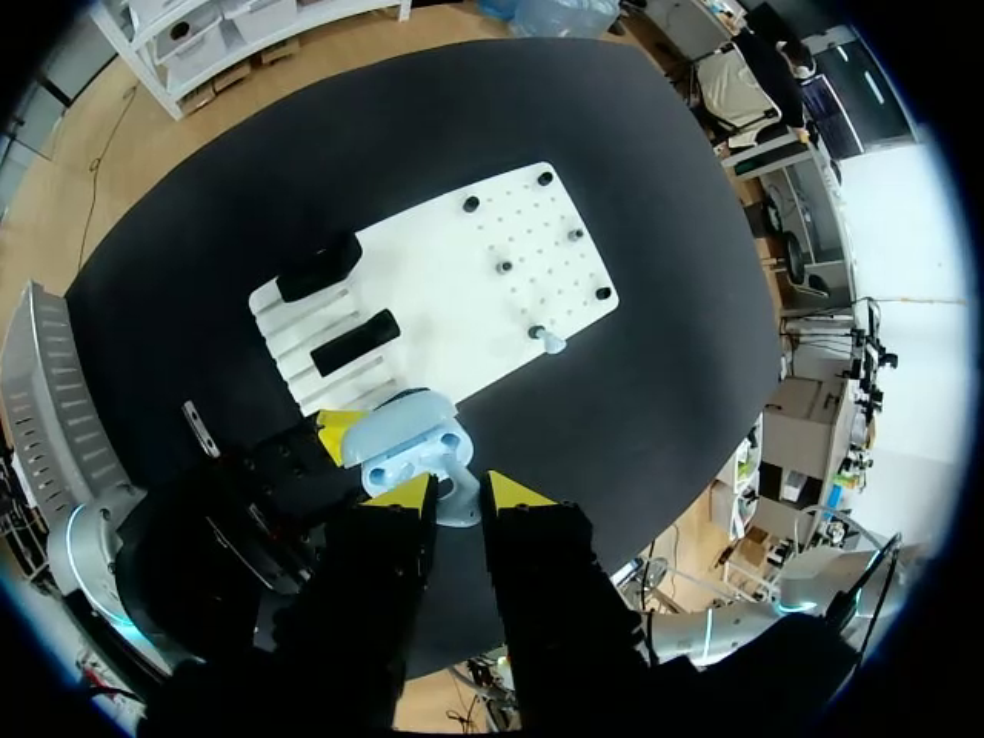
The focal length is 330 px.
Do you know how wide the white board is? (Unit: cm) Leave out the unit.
15.8
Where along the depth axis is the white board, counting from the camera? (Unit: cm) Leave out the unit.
24.8
